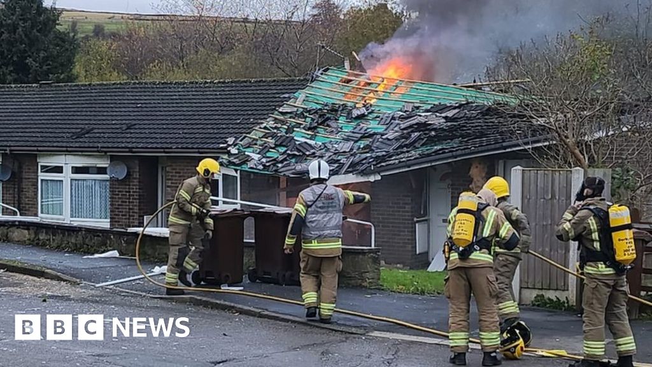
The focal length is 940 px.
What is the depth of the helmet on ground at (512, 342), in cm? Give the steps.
Edge pixels: (512, 328), (512, 359)
Real span ≈ 28.7 cm
Span in pixels = 359 - 328 = 31 px
Distance = focal length × real span / span in pixels = 940 × 28.7 / 31 = 870.3 cm
